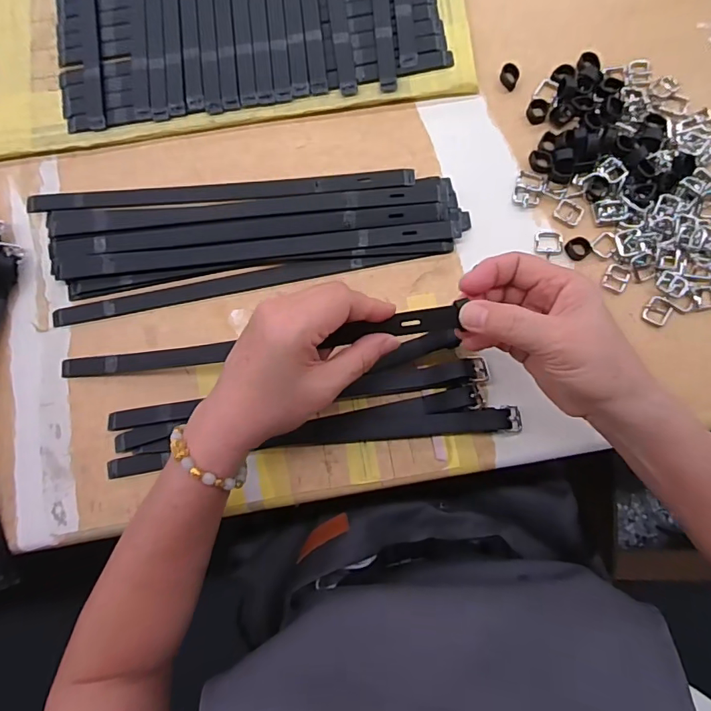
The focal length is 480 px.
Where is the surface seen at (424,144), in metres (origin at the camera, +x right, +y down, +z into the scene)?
(0.061, -0.187, 0.422)

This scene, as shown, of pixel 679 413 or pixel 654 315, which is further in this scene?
pixel 654 315

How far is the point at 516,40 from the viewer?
42.6 centimetres

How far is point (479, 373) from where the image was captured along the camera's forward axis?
38.3 cm

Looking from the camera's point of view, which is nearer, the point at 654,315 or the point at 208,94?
the point at 654,315

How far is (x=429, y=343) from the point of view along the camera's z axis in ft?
1.273

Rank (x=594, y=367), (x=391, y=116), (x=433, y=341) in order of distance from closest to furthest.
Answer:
(x=594, y=367)
(x=433, y=341)
(x=391, y=116)

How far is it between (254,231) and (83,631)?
0.324m

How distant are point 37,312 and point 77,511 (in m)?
0.178

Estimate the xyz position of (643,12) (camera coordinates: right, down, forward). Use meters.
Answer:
(0.260, -0.309, 0.429)

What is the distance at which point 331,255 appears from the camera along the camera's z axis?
40.9 cm

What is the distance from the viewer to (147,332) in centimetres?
41.6

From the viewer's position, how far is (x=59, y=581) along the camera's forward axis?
16.21 inches

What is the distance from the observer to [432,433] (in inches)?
14.81

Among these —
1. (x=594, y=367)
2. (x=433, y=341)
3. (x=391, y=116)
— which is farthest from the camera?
(x=391, y=116)

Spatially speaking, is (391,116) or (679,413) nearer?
(679,413)

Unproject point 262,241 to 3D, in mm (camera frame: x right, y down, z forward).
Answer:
(-81, -99, 414)

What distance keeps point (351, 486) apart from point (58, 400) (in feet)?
0.861

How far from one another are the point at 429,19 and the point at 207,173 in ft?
0.792

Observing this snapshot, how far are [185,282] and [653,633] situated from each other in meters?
0.412

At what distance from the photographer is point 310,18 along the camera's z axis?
43.3cm

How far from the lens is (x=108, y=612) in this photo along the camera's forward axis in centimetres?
31.7

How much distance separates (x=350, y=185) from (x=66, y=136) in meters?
0.268
